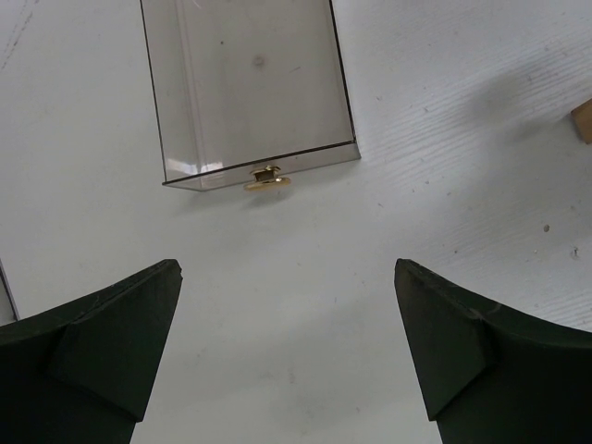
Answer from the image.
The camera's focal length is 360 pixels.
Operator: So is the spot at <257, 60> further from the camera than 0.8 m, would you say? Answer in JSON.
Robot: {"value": false}
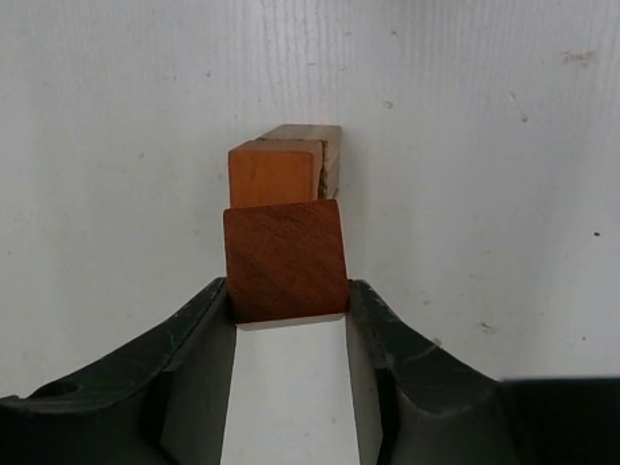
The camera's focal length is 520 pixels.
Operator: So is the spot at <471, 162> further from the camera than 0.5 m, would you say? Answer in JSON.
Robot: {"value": false}
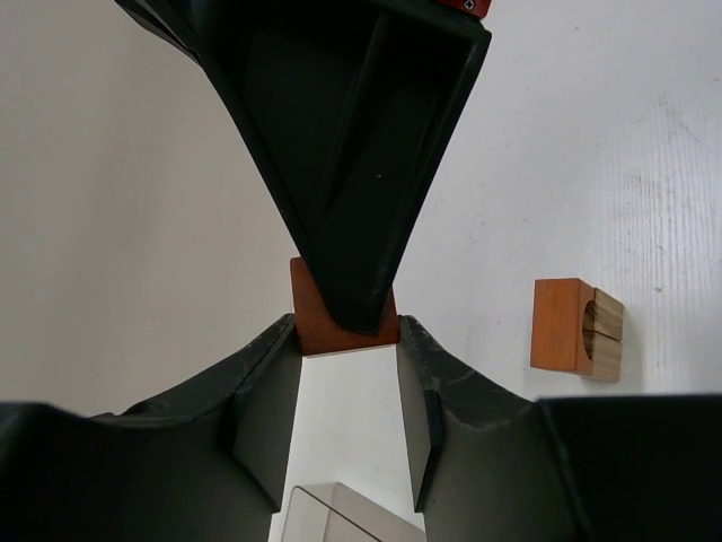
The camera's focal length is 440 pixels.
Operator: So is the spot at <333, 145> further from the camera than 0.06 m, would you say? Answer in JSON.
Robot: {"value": true}
